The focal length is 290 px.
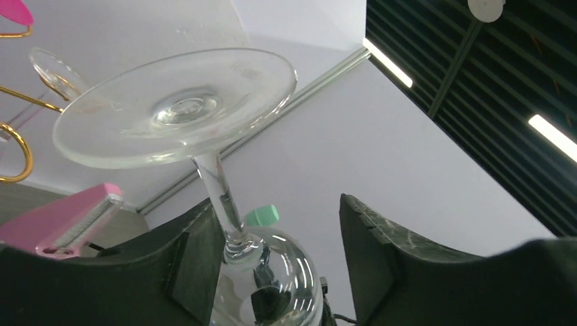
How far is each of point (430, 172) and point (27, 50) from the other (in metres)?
0.933

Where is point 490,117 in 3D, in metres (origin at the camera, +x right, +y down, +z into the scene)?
(1.608, -0.365, 2.319)

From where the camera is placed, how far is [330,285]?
2.627ft

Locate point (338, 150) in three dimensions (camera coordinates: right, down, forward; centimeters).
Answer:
(15.8, -4.1, 92.7)

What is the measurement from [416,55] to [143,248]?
295.3cm

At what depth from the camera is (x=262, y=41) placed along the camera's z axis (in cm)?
73.9

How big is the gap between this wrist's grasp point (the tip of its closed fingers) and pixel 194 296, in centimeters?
6.5

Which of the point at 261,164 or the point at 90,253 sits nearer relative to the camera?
the point at 90,253

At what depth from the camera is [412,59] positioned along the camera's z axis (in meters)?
2.666

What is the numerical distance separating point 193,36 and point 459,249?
2.726 feet

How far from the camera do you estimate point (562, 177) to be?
2.101m

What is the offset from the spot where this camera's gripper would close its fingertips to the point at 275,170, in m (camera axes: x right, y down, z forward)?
(-0.039, 0.003, 0.799)

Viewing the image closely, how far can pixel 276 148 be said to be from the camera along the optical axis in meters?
0.974

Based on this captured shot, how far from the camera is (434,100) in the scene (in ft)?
9.056

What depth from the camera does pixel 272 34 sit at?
73.8 centimetres

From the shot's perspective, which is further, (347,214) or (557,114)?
(557,114)

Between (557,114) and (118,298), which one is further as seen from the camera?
(557,114)

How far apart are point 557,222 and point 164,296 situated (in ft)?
10.744

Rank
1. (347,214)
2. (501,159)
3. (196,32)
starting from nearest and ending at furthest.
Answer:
(347,214) → (196,32) → (501,159)

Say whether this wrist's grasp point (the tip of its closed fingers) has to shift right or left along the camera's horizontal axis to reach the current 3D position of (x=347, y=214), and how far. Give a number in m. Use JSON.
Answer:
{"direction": "right", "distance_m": 0.030}

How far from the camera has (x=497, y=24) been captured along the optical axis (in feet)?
5.982

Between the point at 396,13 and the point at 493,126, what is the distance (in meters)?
1.236

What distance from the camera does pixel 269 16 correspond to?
0.690m

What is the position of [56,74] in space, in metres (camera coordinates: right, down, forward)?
(-0.217, -0.084, 0.272)

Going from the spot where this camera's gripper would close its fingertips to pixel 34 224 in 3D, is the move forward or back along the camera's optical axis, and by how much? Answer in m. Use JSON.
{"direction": "forward", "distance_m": 0.337}

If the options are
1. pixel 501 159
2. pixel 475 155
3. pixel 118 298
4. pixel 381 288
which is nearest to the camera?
pixel 118 298

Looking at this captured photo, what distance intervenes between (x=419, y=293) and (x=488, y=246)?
2.856 ft
